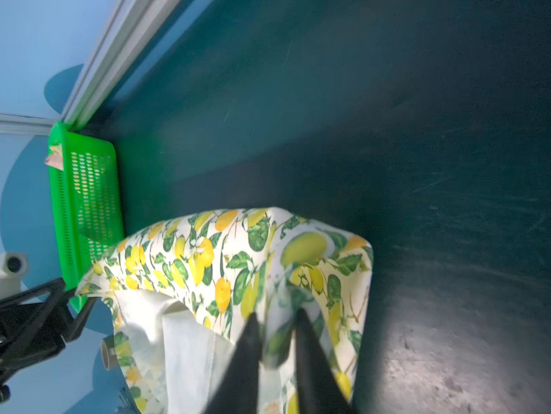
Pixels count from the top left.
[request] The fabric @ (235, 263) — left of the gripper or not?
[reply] yep
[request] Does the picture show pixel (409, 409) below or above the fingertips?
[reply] below
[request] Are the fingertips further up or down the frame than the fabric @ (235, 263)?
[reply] down
